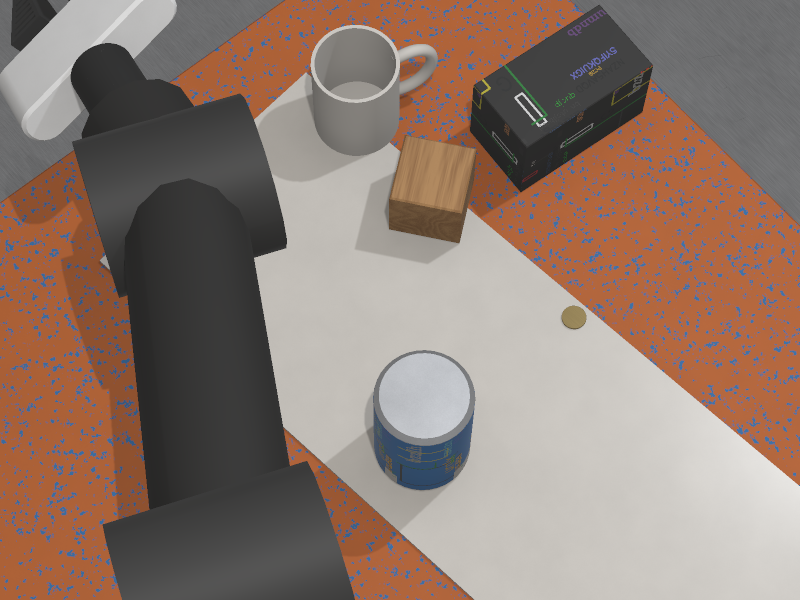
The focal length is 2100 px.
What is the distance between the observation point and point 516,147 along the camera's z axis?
1656mm

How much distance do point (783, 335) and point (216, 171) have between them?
2.026 feet

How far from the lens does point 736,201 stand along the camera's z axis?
1707mm

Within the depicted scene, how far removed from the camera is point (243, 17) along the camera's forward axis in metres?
2.59

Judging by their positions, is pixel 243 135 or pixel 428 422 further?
pixel 428 422

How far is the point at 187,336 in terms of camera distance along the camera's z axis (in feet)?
3.64

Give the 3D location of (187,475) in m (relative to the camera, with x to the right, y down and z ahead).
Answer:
(-0.105, 0.087, 1.041)

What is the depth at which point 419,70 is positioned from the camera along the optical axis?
1.71 metres

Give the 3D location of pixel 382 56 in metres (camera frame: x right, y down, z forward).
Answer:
(-0.014, -0.196, 1.688)

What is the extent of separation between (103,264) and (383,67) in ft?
0.91

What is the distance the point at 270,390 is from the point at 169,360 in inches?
2.18

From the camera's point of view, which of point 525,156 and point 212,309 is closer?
point 212,309

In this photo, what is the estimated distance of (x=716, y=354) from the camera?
5.426ft

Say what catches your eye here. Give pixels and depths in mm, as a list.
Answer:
- can [423,419]: 1511 mm
- box [560,97]: 1654 mm

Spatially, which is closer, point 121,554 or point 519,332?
point 121,554

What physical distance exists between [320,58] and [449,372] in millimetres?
303

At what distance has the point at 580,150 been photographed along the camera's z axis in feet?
5.64

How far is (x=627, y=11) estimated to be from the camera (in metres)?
2.60
